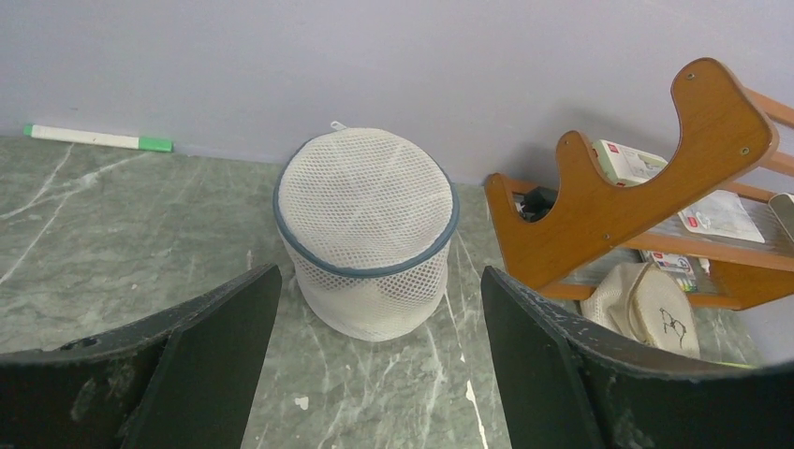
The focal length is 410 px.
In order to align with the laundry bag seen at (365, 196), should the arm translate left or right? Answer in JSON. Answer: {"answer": "left"}
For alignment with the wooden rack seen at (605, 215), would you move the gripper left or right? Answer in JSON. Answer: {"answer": "right"}
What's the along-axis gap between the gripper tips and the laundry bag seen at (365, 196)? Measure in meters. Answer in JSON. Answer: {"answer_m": 0.171}
